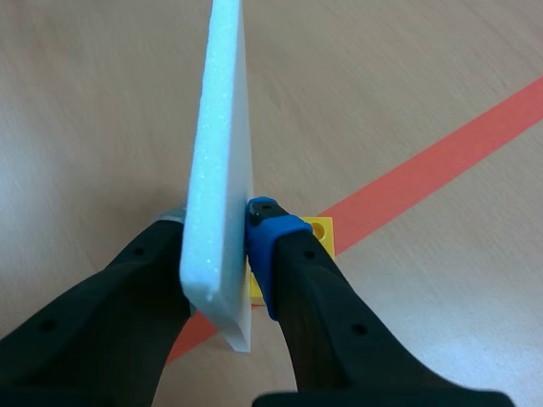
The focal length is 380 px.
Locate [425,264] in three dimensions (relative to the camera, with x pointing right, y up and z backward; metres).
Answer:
(0.071, -0.028, -0.172)

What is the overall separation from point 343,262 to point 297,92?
9.8 centimetres

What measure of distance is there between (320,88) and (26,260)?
0.170 m

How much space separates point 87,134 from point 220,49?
0.128m

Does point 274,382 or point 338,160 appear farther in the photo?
point 338,160

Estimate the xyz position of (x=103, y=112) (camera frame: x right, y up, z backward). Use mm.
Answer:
(-89, 48, -197)

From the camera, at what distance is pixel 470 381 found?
15.2cm

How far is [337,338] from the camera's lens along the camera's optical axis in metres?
0.064

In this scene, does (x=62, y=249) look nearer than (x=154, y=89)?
Yes

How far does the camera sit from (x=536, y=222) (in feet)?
0.600

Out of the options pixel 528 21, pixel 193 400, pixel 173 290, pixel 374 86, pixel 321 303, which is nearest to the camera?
pixel 321 303

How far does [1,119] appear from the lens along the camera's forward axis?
0.631 ft

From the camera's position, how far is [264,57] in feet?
0.713

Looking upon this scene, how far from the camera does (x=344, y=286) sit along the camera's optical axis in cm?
7.9

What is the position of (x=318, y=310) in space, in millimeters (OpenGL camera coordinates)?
(9, -20, -72)

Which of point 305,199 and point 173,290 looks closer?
point 173,290

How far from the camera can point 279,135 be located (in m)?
0.196

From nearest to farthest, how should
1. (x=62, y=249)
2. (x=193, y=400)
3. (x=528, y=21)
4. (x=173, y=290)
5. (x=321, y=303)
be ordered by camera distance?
(x=321, y=303) → (x=173, y=290) → (x=193, y=400) → (x=62, y=249) → (x=528, y=21)

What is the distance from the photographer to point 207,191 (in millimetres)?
76

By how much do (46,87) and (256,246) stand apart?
0.170 meters

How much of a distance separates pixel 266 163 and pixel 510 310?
13.1 cm

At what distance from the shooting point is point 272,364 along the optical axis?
0.496 feet

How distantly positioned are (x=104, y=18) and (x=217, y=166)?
201 mm
